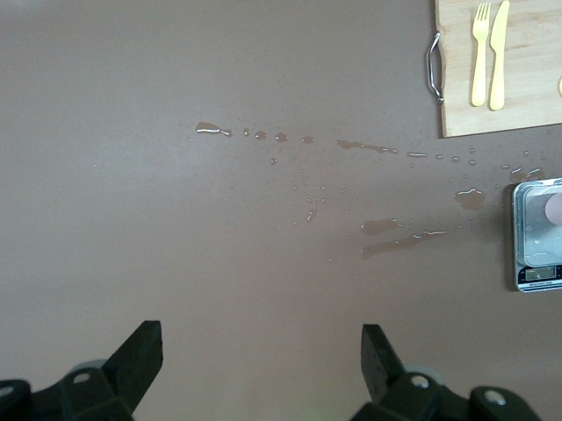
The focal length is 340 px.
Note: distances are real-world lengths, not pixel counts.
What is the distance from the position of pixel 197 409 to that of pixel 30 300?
38.4 centimetres

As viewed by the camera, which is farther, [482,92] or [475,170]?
[475,170]

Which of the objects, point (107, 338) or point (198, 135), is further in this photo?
point (107, 338)

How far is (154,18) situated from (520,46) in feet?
2.022

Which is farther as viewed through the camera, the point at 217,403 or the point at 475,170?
the point at 217,403

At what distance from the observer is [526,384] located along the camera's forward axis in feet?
2.177

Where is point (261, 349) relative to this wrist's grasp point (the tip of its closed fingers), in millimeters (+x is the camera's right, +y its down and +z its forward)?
(-33, 200, 493)

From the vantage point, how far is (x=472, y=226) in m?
0.623

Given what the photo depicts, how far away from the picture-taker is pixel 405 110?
0.593 metres

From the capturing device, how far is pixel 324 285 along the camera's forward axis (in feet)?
2.099

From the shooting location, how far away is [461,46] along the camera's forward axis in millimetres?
564

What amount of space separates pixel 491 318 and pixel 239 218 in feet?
1.695

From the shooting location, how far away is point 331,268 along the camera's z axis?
0.636m

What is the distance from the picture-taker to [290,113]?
1.949 feet

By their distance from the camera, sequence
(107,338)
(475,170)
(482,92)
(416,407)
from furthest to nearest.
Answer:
(107,338) > (475,170) > (482,92) > (416,407)

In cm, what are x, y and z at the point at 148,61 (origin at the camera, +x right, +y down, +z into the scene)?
(-23.2, -26.2, 58.1)

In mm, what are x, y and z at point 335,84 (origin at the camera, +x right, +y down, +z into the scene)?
(90, -224, 586)

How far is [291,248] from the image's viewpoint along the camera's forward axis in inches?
24.82

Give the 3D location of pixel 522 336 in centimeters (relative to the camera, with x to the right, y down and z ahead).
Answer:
(46.0, 23.6, 65.1)

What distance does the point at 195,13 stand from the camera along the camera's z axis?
0.570 meters

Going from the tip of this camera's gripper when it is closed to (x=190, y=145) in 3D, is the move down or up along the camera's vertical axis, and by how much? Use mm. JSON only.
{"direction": "up", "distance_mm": 185}

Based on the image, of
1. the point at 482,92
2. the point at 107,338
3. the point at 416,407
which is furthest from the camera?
the point at 107,338

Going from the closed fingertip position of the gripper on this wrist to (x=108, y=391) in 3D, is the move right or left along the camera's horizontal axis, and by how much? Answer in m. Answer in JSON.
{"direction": "left", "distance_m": 0.041}

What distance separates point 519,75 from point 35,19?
0.821 metres

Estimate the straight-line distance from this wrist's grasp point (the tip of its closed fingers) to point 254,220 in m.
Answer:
0.463

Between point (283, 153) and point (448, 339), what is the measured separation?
47.7cm

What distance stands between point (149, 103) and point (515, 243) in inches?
27.23
